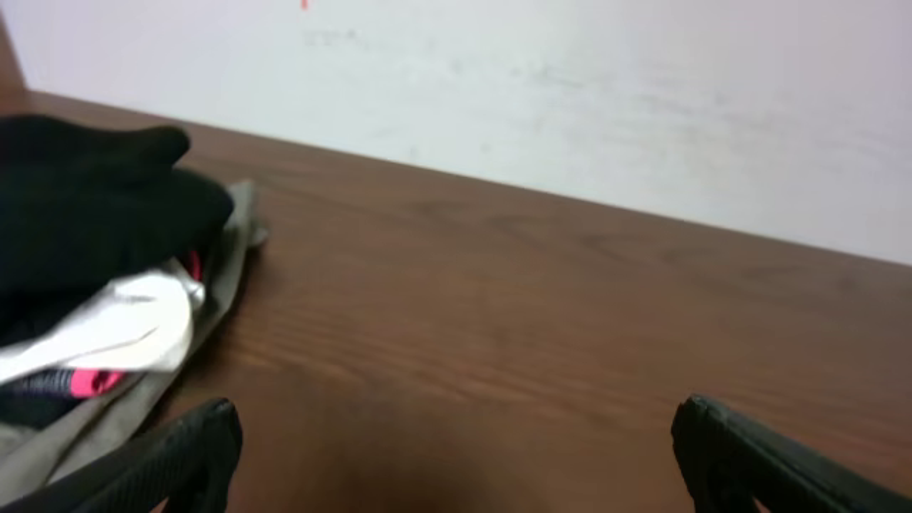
Measured left/right from the fingertips, the cloth at 49,453 sits 7.2 inches left.
The approach-axis offset between the TCP and the cloth at 49,453 is 2.9 inches.
